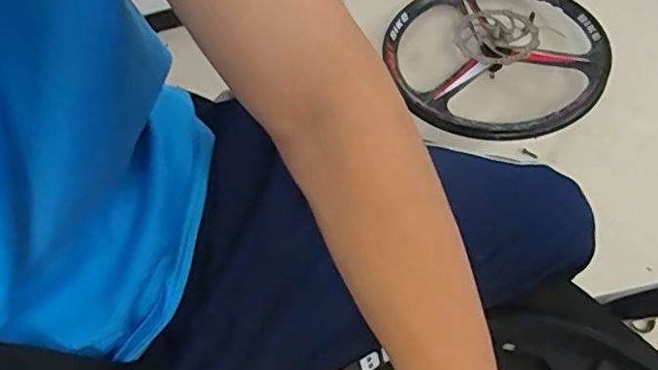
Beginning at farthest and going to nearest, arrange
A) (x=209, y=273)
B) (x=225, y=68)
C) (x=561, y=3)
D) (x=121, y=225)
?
(x=561, y=3) > (x=209, y=273) > (x=121, y=225) > (x=225, y=68)

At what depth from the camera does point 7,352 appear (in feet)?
1.204

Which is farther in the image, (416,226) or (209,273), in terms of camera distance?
(209,273)

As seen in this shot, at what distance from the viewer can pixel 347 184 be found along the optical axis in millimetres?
285

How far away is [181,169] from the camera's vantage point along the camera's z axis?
0.464 metres

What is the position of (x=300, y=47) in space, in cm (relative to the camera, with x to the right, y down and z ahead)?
(-1.1, -6.0, 26.0)

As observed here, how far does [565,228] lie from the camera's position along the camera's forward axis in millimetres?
530

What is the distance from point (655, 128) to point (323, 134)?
3.397 feet

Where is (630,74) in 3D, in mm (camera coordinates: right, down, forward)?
(639, -235, 1186)

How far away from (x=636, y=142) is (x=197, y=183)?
35.48 inches

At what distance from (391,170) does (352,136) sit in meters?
0.025

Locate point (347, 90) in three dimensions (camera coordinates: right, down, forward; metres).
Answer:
(0.009, -0.042, 0.267)

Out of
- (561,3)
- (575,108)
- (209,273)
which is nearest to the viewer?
(209,273)

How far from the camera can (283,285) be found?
19.12 inches

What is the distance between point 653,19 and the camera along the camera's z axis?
1.217 m

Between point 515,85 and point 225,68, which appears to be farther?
point 515,85

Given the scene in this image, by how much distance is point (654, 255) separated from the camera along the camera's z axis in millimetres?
943

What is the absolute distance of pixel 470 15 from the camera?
114.7 centimetres

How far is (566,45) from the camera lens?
1160mm

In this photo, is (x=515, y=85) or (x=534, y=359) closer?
(x=534, y=359)

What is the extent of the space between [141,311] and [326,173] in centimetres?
22.4

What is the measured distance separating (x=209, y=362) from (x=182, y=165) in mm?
151

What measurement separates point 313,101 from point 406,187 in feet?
0.194
